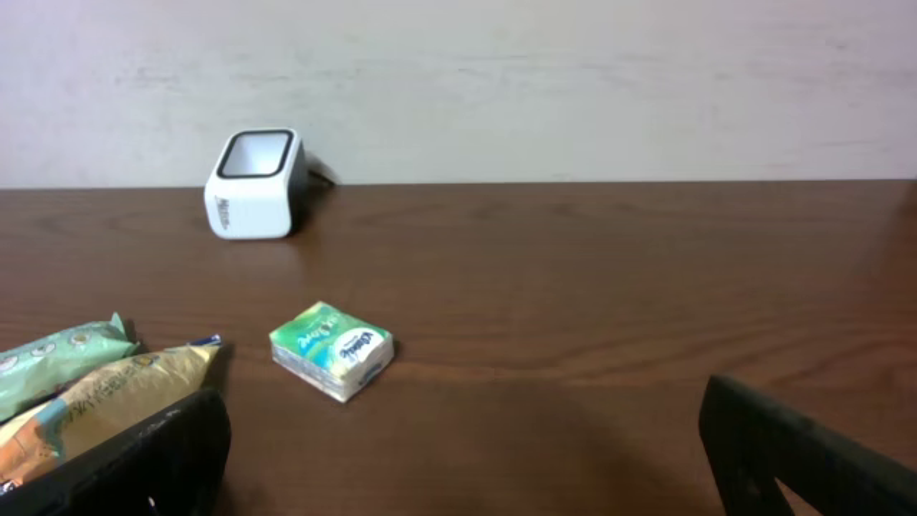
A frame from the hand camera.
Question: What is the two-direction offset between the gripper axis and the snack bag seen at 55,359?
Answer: left: 10.2 in, then down: 4.5 in

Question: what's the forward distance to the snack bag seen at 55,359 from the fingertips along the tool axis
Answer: approx. 6.7 in

